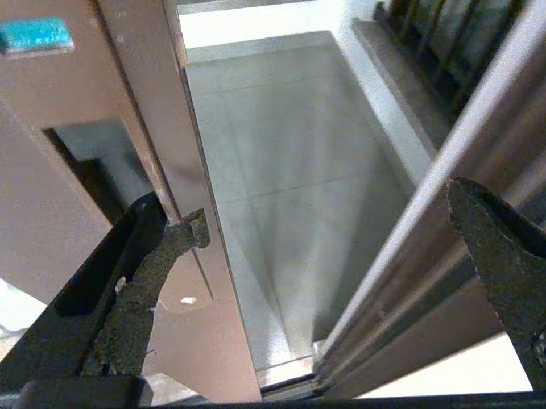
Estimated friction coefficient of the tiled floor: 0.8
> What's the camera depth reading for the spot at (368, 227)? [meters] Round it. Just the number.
1.3
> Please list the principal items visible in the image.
Gripper fingers, brown door frame, tiled floor, ledge, dark bars, turquoise patch
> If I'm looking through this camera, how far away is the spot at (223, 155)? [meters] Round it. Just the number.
1.4
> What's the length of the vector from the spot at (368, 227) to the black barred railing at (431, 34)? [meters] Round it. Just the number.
0.7
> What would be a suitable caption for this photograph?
Gripper at an open brown-framed sliding door
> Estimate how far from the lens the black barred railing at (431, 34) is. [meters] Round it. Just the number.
1.1
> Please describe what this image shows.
Two dark gripper fingers are positioned near a partly open sliding door with a brown frame, beyond which lies a grey tiled floor beside a low ledge with dark bars.
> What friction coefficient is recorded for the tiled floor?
The recorded friction coefficient of the tiled floor is 0.8.
